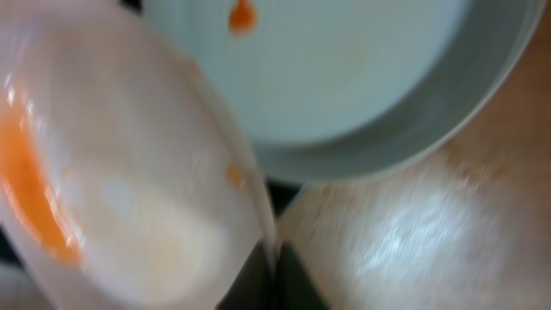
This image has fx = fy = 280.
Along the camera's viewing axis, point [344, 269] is 224 mm out.
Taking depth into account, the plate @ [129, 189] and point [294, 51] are 118 mm apart.
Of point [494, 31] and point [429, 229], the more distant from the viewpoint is point [429, 229].
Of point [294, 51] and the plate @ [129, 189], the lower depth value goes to the plate @ [129, 189].
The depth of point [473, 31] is 139 mm.
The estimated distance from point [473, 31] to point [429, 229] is 142 mm.
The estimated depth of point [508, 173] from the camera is 202 mm.
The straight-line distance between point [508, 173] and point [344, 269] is 140 mm.
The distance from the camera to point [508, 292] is 227 mm.
